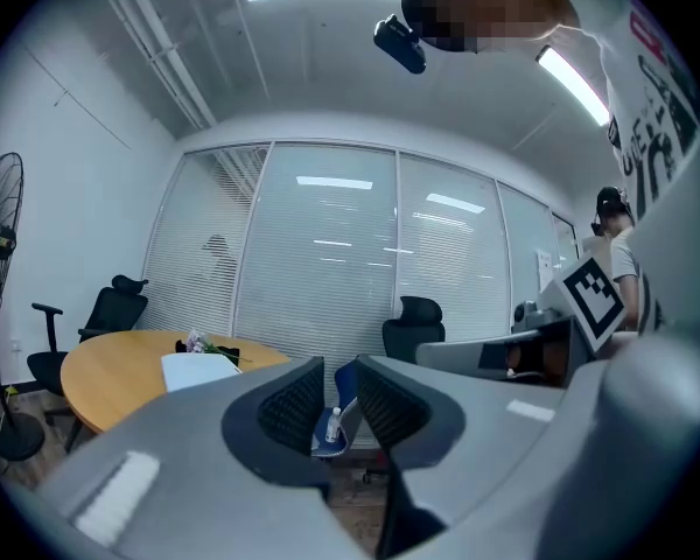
pixel (x=188, y=210) observed depth = 1.13 m
nearer item, pixel (x=252, y=225) vs pixel (x=217, y=349) = pixel (x=217, y=349)
pixel (x=331, y=232) vs pixel (x=257, y=361) closest = pixel (x=257, y=361)
pixel (x=476, y=287) camera distance = 1.26 m
